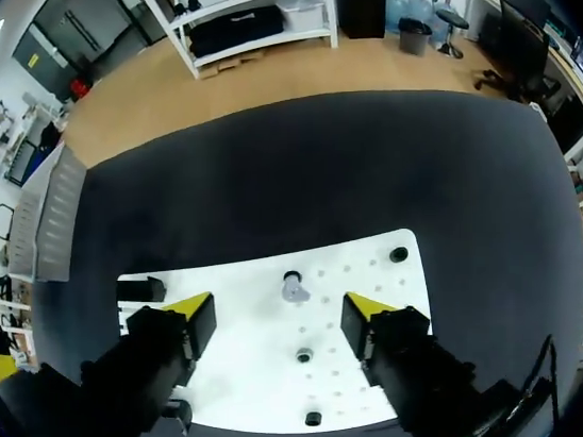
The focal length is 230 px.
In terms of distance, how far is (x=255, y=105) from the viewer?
4.082 feet

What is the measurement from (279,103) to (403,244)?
0.196 m

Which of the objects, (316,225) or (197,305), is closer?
(197,305)

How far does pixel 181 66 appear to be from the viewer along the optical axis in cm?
163.5

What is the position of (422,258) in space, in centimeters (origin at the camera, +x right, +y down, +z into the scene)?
(10.6, 3.3, 15.8)

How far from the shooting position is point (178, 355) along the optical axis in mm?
62

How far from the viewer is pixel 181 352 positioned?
65 mm

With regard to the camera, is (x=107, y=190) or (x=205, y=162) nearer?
(x=205, y=162)

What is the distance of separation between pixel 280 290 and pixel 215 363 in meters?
0.087

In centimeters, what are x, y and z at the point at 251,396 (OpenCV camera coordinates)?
(-3.2, 14.6, 14.0)

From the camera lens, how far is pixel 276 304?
0.533 ft

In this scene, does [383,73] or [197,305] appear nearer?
[197,305]

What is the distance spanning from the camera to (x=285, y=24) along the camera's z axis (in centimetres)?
124.7

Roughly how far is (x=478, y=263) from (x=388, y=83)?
1.417m

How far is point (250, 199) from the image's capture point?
7.89 inches

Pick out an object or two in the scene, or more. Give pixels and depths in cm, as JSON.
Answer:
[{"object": "small pale earbud", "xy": [293, 286], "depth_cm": 13.4}, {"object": "board", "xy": [239, 383], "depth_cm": 14.5}]

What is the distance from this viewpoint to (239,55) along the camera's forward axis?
1424 millimetres

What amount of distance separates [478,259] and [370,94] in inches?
8.12
